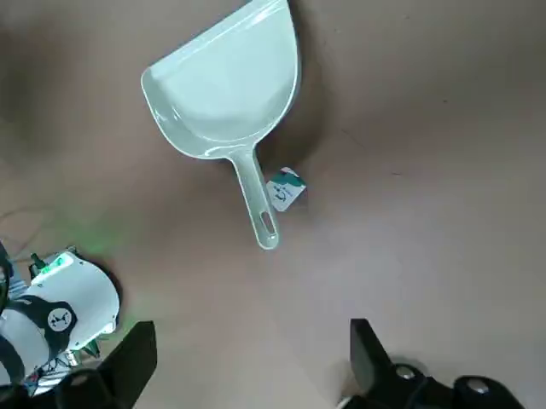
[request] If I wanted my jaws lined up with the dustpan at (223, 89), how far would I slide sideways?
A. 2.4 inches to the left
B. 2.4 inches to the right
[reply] A
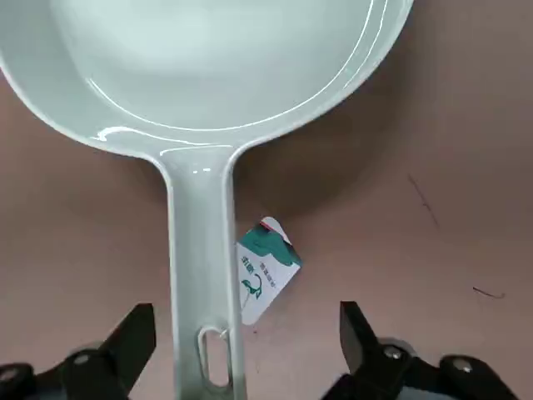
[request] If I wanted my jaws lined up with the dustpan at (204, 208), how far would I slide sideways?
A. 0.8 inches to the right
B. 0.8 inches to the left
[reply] B
